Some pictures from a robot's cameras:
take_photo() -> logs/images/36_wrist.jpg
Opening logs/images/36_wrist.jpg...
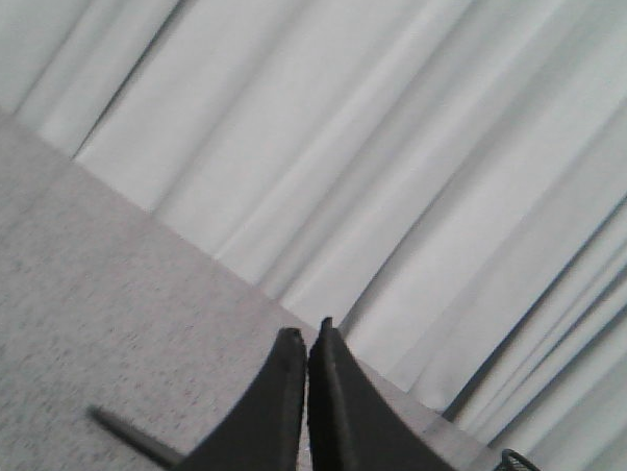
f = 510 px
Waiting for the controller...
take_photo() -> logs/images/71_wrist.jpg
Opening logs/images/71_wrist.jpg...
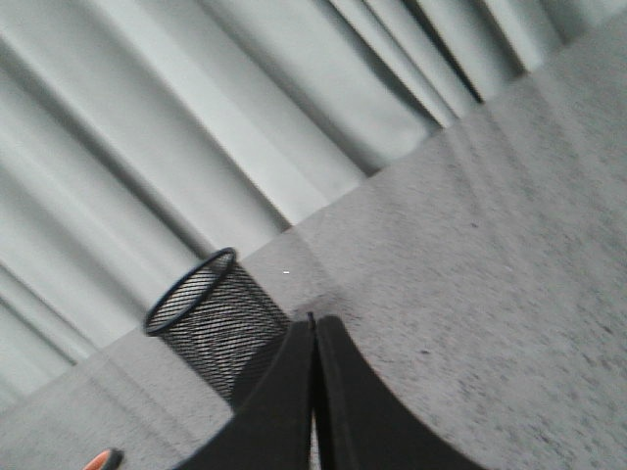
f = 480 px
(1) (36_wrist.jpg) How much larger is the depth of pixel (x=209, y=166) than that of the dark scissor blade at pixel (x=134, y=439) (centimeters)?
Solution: Relative to the camera, pixel (x=209, y=166) is deeper than the dark scissor blade at pixel (x=134, y=439) by 32.1 cm.
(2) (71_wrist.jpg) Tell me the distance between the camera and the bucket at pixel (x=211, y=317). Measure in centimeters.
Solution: Measured from the camera, the bucket at pixel (x=211, y=317) is 33.1 cm away.
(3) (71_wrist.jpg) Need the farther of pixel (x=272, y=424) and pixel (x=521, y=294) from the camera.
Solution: Between pixel (x=272, y=424) and pixel (x=521, y=294), the one lying at greater depth is pixel (x=521, y=294).
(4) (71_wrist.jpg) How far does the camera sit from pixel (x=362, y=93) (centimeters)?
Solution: The distance between the lens and pixel (x=362, y=93) is 62.3 cm.
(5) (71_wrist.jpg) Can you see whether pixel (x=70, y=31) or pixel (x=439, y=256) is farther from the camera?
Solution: Comparing pixel (x=70, y=31) with pixel (x=439, y=256), the object at greater depth is pixel (x=70, y=31).
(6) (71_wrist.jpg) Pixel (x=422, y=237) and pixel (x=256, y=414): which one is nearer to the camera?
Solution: Between pixel (x=422, y=237) and pixel (x=256, y=414), the one that comes first in depth is pixel (x=256, y=414).
